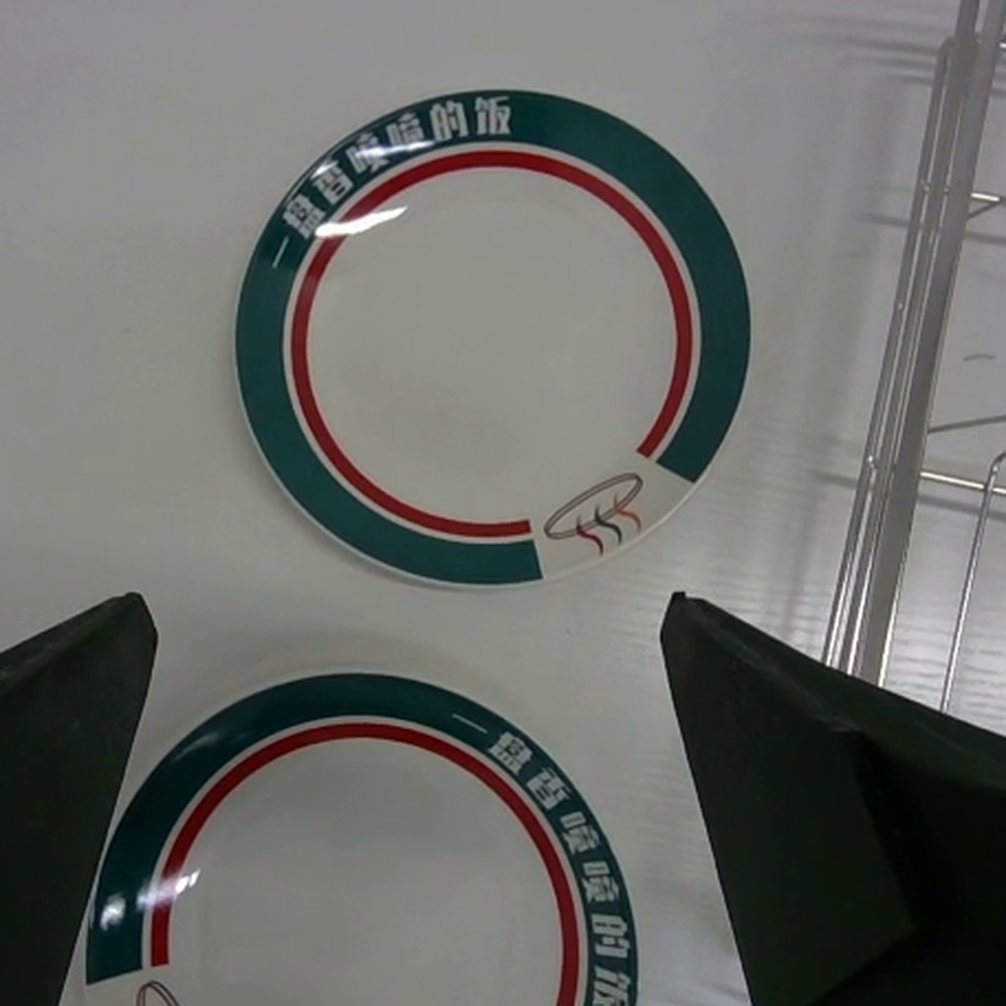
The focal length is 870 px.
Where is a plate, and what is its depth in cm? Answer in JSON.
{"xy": [494, 322], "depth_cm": 34.9}
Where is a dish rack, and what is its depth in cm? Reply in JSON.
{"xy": [1002, 496], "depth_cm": 32.0}
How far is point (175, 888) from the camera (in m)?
0.323
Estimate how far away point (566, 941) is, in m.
0.305
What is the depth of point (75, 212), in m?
0.379
